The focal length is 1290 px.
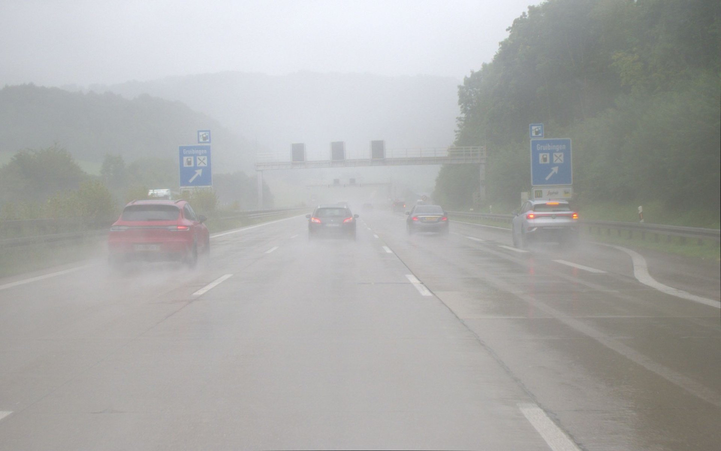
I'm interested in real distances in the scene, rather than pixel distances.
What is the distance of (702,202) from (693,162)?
635cm

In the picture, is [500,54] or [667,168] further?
[500,54]

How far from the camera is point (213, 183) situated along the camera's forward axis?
254 feet

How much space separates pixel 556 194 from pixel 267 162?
57.5ft

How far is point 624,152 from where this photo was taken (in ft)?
221

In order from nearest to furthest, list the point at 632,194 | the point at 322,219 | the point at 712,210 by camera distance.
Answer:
the point at 322,219 → the point at 712,210 → the point at 632,194

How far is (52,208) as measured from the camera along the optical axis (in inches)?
1328

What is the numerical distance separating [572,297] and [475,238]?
6.81m

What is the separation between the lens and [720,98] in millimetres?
47792

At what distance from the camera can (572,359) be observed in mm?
76698

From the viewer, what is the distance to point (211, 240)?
255ft

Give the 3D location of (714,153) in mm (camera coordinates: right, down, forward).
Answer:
(12908, -2405, 46588)

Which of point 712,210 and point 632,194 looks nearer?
point 712,210

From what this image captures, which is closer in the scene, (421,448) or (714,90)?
(421,448)

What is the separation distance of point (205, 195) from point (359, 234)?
3294 cm

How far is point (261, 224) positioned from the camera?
77865 mm

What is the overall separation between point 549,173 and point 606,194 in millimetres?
3587

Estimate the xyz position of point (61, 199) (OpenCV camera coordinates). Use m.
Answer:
(-8.23, -0.58, 35.64)

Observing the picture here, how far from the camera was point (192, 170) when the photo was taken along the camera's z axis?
254 ft

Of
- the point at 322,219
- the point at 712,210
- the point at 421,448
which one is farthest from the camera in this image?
the point at 712,210

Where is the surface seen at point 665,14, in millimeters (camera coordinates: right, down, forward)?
(16096, -10750, 67347)

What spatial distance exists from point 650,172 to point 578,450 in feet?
162

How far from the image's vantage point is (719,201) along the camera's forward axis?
48.5 meters
